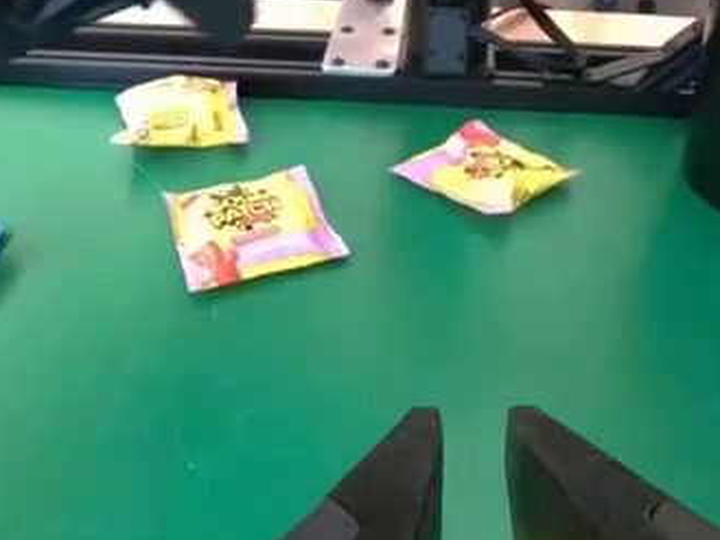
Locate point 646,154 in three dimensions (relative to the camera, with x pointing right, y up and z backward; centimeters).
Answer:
(17.9, 7.2, -43.5)

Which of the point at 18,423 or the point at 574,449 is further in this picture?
the point at 18,423

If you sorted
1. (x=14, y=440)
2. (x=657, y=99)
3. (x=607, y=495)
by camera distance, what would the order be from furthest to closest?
1. (x=657, y=99)
2. (x=14, y=440)
3. (x=607, y=495)

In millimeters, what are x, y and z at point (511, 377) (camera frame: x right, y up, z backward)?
(66, -47, -304)

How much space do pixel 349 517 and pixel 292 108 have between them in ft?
1.449

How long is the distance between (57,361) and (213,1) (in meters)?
0.188

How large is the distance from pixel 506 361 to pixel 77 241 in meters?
0.233

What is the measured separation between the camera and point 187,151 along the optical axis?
0.449 m

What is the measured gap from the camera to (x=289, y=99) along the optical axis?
0.496m

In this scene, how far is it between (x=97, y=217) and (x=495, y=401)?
241 millimetres

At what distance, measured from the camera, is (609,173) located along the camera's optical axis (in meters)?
0.420

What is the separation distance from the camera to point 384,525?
2.60 inches

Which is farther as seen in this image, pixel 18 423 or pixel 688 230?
pixel 688 230

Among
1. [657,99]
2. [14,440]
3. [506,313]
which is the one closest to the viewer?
[14,440]

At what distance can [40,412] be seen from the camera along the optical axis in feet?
0.986

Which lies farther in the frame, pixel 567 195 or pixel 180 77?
pixel 180 77

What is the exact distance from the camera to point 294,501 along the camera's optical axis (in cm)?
26.2

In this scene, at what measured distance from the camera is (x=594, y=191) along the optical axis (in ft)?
1.334

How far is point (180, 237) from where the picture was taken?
37.7 cm

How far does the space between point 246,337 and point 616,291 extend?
7.09 inches

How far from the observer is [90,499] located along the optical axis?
0.879 ft

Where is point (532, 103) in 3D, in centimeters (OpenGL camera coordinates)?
(11.7, 11.1, -47.6)

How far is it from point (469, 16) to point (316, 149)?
0.130 metres
